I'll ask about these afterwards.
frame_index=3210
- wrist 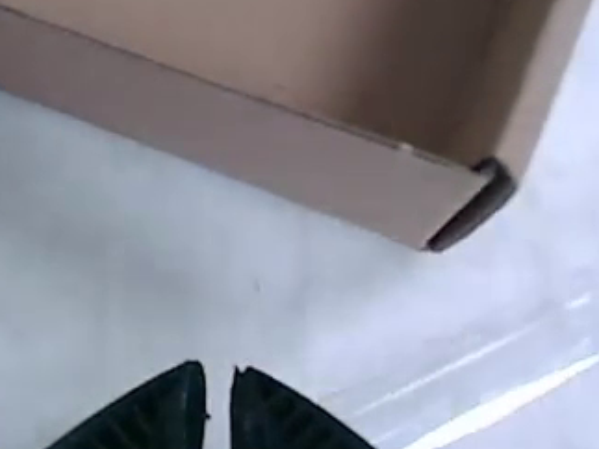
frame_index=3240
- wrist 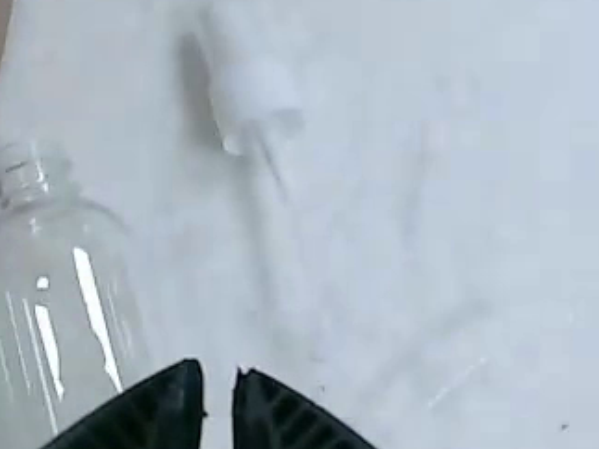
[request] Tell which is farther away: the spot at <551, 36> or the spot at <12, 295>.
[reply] spot at <551, 36>
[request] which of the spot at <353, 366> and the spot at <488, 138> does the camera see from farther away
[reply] spot at <488, 138>
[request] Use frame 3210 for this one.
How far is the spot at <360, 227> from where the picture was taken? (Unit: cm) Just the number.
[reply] 15.9
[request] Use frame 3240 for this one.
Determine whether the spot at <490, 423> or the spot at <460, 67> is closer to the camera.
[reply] spot at <490, 423>
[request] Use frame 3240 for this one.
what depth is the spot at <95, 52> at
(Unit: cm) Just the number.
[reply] 24.1
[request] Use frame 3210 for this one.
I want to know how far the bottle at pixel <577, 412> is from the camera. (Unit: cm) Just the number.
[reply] 15.6
